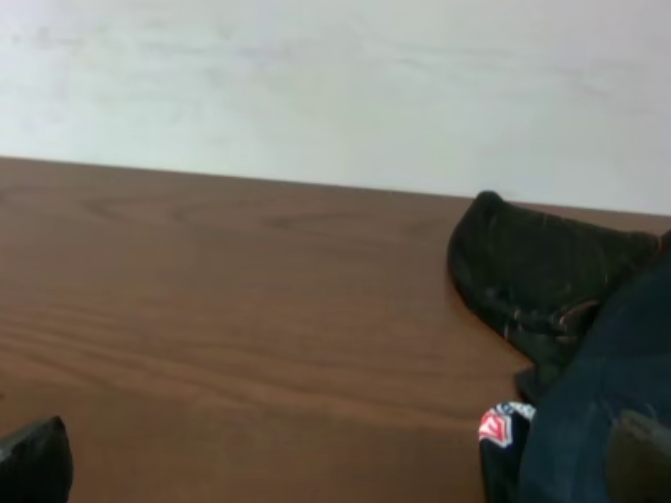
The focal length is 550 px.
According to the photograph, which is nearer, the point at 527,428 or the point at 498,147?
the point at 527,428

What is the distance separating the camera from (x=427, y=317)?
414 millimetres

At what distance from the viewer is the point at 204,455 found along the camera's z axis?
29.7 cm

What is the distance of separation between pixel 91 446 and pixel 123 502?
44mm

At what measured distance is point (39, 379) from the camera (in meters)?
0.341

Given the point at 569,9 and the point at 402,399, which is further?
the point at 569,9

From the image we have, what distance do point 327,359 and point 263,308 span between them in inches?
2.93

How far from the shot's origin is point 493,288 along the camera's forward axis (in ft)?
1.439

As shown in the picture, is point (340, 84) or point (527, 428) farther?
point (340, 84)

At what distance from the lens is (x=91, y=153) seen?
25.33 inches

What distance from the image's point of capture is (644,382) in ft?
1.010

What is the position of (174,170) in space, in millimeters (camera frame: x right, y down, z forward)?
(-189, -94, 640)

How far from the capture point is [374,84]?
55.8 centimetres

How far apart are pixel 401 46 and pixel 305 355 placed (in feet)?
1.079

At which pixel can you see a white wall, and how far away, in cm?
(303,61), 55.7 cm

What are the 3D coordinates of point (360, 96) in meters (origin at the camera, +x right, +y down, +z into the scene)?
(0.026, -0.159, 0.565)

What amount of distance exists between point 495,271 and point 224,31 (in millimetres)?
357

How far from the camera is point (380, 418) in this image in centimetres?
32.6
